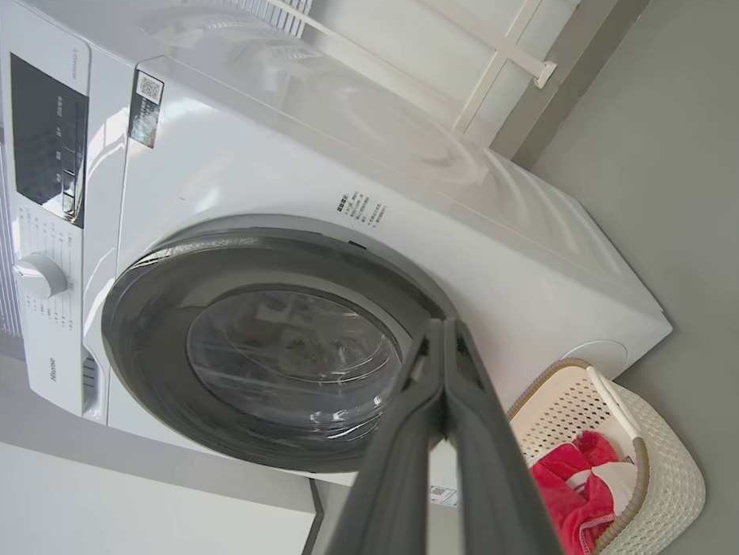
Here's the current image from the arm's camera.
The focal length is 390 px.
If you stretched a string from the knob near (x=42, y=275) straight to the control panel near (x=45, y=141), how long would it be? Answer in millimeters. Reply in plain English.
It comes to 167 mm.
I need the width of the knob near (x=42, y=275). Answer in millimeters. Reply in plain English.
Somewhere near 49 mm.
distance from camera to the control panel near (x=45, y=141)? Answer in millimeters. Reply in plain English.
Around 366 mm.
